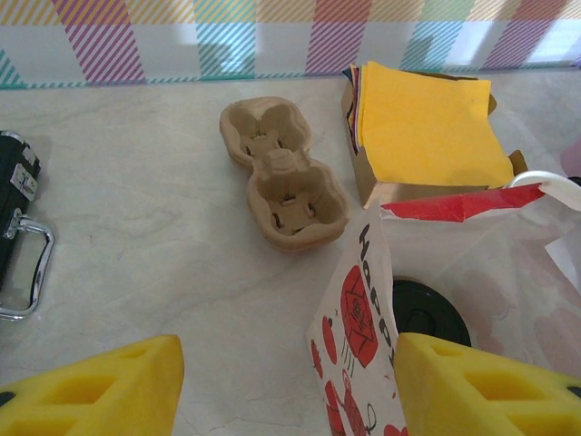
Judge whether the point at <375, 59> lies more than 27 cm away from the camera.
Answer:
Yes
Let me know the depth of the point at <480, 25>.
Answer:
~60.0 cm
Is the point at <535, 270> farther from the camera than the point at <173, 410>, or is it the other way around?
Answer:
The point at <535, 270>
